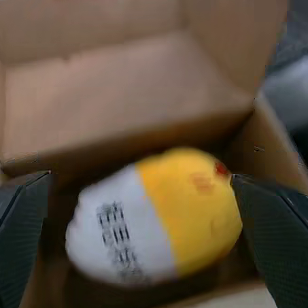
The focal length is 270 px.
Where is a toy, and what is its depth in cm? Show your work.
Position in the image: (178, 210)
Edge pixels: (132, 163), (169, 280)
Apparent size = √((169 − 132)² + (280 − 163)²) = 123 px
True size ≈ 6.5 cm
Distance = focal length × true size / apparent size = 270 × 6.5 / 123 = 14.3 cm
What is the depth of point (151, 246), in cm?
13.2
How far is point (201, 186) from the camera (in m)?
0.14
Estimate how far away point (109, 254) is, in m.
0.14
